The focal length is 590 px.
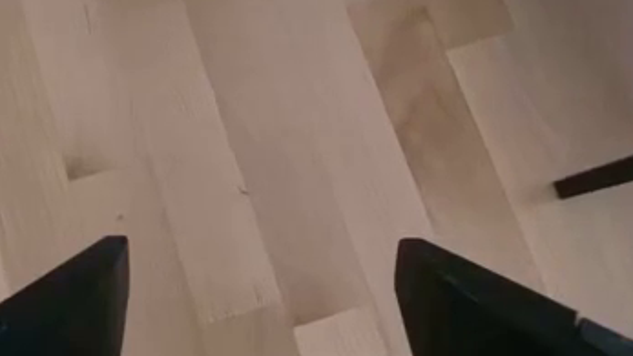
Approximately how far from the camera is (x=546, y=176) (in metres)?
0.369

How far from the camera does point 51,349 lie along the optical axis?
6.4cm

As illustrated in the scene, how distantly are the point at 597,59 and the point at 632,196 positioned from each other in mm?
83

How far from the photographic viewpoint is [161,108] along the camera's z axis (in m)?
0.339

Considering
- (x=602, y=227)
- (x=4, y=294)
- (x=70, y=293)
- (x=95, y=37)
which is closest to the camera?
(x=70, y=293)

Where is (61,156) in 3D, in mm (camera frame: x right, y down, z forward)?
(-146, -12, 324)

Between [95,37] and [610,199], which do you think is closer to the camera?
[95,37]

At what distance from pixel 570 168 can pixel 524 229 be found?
46mm

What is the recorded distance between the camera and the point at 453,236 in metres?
0.353

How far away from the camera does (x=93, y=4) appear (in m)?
0.343

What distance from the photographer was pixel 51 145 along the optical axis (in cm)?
32.4

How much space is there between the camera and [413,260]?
104 millimetres

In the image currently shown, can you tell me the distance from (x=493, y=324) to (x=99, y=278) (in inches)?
2.08

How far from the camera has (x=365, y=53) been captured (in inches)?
14.40

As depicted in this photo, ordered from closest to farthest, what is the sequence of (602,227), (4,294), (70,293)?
(70,293)
(4,294)
(602,227)

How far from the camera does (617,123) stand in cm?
38.2

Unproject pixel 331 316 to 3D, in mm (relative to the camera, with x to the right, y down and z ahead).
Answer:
(6, 75, 333)

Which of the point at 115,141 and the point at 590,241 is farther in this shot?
the point at 590,241

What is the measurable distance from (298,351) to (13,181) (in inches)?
7.28

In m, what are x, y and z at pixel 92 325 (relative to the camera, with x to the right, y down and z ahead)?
(-0.031, 0.020, 0.078)

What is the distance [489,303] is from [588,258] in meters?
0.309

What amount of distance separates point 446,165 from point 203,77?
149mm

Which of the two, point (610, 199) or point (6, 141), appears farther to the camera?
point (610, 199)
